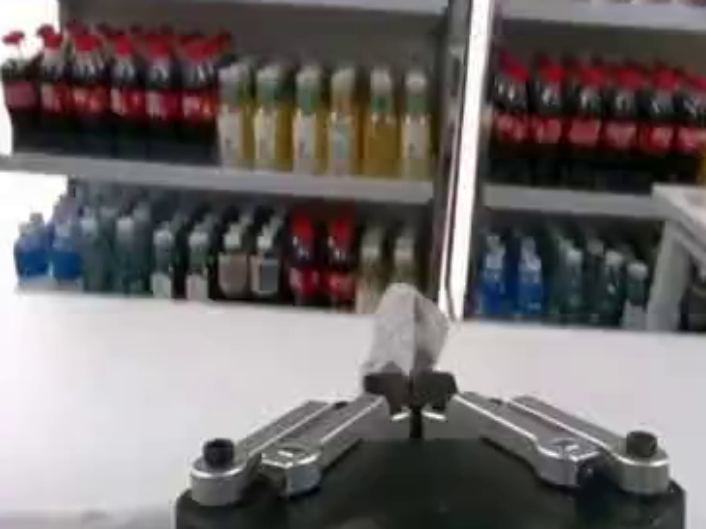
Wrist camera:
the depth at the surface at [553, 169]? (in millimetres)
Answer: 1231
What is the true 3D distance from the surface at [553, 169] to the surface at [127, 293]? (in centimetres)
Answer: 91.3
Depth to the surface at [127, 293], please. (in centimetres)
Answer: 135.7
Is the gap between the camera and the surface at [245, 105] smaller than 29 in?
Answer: no
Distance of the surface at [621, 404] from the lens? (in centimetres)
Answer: 42.7
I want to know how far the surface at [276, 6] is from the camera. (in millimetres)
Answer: 1451
